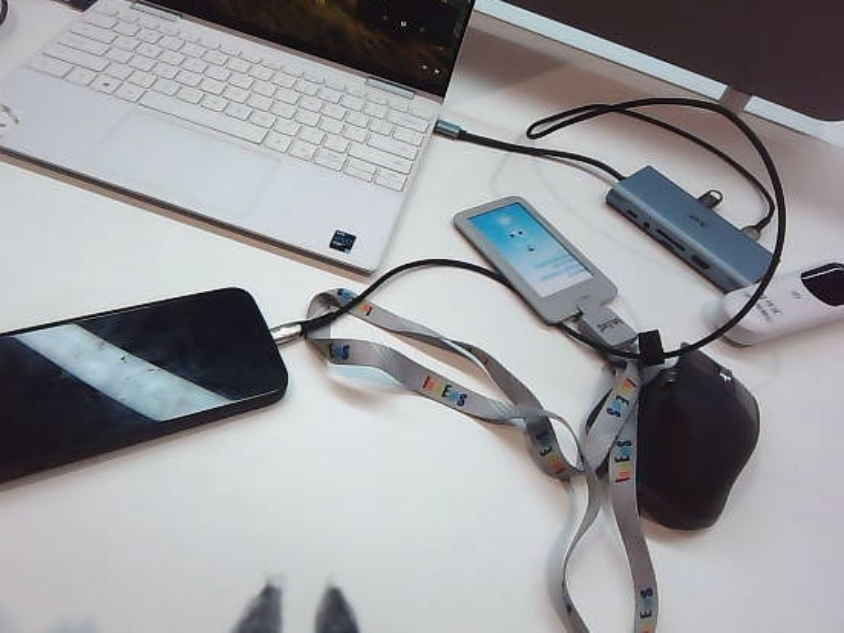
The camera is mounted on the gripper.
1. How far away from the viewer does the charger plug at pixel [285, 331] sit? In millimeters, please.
roughly 406 mm
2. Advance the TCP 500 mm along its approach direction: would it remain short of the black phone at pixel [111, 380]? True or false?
false
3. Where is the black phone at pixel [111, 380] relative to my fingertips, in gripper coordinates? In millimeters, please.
127 mm left; 133 mm down; 229 mm forward
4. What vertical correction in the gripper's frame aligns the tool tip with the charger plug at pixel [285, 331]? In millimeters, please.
134 mm down
